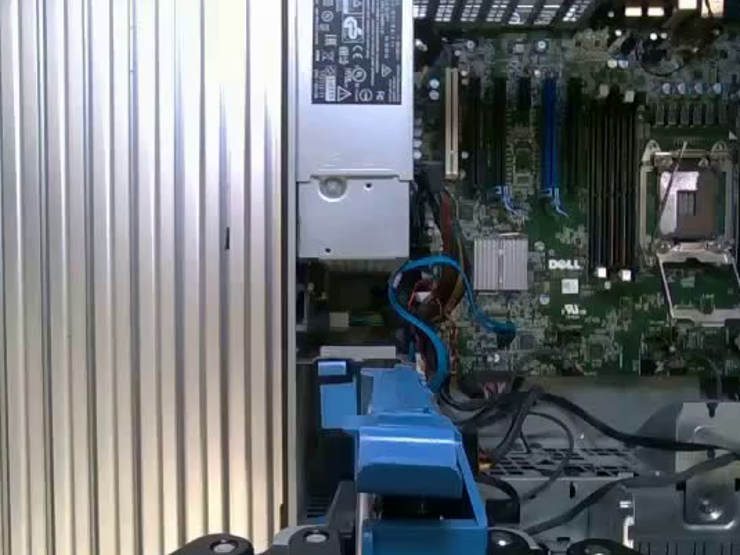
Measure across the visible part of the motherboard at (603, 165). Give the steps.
Actual size: about 28.0 cm
Edges: (603, 28), (603, 372)
Apparent size = 372 - 28 = 344 px
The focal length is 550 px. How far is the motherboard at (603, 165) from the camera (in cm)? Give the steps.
Depth = focal length * actual size / apparent size = 550 * 28.0 / 344 = 44.8 cm
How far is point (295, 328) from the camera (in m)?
0.305
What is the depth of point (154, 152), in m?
0.466
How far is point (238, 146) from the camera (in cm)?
46.8
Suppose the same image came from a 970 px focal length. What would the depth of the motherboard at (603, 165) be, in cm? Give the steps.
Depth = focal length * actual size / apparent size = 970 * 28.0 / 344 = 79.0 cm
